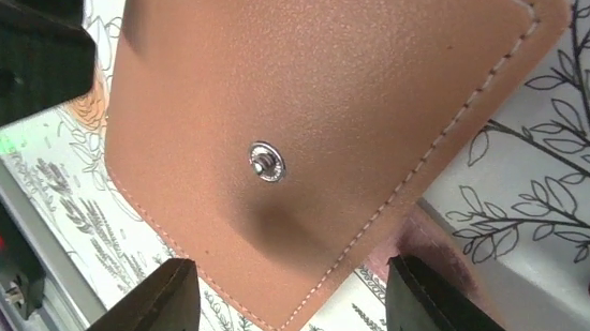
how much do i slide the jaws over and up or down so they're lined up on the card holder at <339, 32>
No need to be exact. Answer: right: 0 inches, up: 2 inches
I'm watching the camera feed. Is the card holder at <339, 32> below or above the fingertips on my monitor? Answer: above
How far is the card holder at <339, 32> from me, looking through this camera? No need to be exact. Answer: 3 inches
